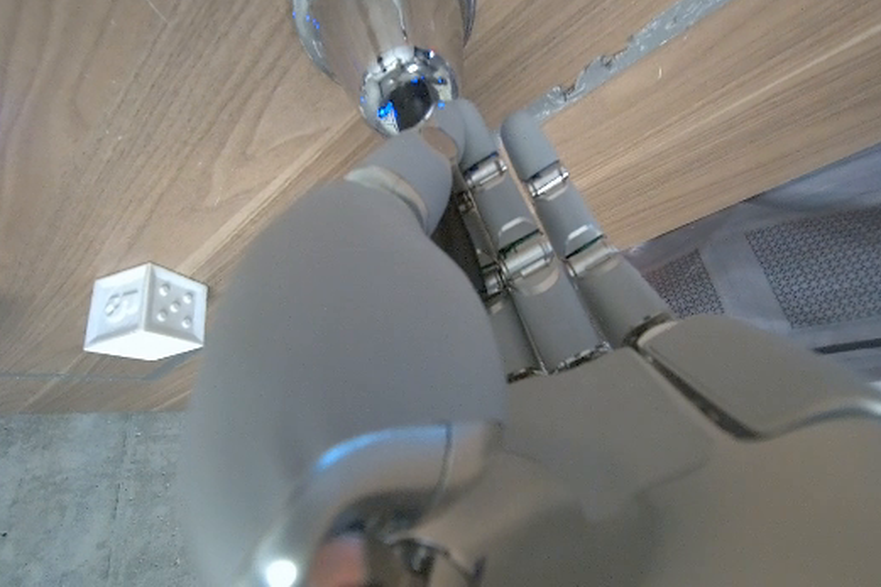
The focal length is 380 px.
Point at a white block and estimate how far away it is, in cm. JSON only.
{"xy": [146, 313], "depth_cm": 27.8}
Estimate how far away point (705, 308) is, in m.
0.351
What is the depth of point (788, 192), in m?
0.376
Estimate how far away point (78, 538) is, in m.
0.603
